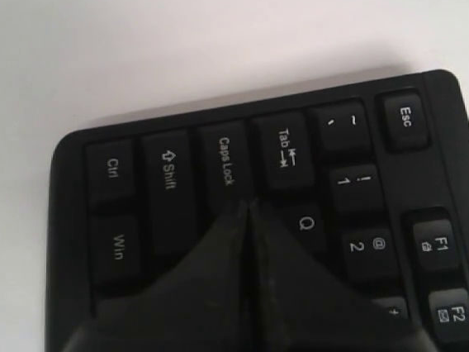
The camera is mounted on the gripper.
Please tell me the depth of the keyboard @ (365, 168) as seen from the camera.
Options: 5 inches | 21 inches | 10 inches | 42 inches
Answer: 5 inches
Check whether the end effector's approach axis comes within 1 inch of the keyboard.
Options: No | Yes
Answer: No
